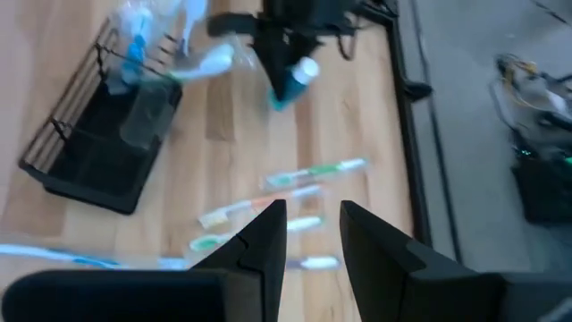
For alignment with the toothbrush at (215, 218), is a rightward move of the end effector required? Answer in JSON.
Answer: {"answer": false}
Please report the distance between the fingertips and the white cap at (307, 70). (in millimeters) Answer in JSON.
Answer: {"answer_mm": 249}
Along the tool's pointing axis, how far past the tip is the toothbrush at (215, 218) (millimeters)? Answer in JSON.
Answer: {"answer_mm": 198}
